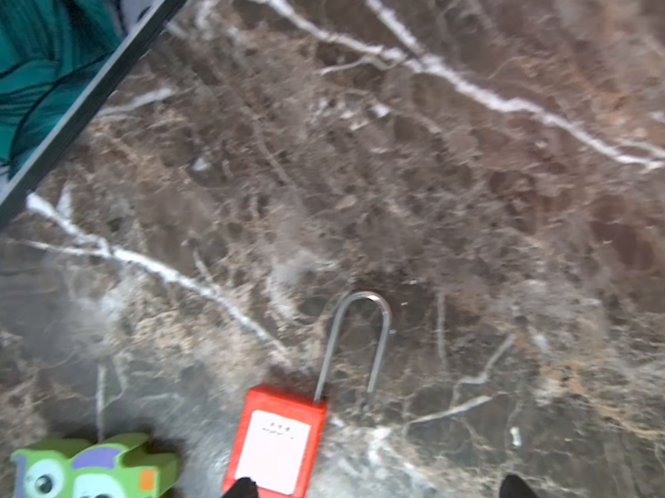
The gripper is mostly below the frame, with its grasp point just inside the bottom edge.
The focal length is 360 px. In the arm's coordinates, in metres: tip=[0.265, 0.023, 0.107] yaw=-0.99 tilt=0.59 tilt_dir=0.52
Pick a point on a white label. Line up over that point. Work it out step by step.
White label: pixel (276, 435)
Where the gripper would land: (364, 415)
Offset right in the image: about -0.042 m
Offset up in the image: about -0.004 m
Image right, in the arm's axes = (cos(yaw), sin(yaw)) = (cos(-0.99), sin(-0.99)) = (0.549, -0.836)
Image up, in the arm's axes = (-sin(yaw), cos(yaw)) = (0.836, 0.549)
Move = offset right * image right + offset up * image up = -0.042 * (0.549, -0.836) + (-0.004) * (0.836, 0.549) = (-0.026, 0.033) m
Target = tip + move = (0.265, 0.023) + (-0.026, 0.033) = (0.239, 0.056) m
Distance to move = sqrt((-0.026)^2 + 0.033^2) = 0.042 m
Lined up before the move (within 0.02 m)? 0.042 >= 0.02, so no
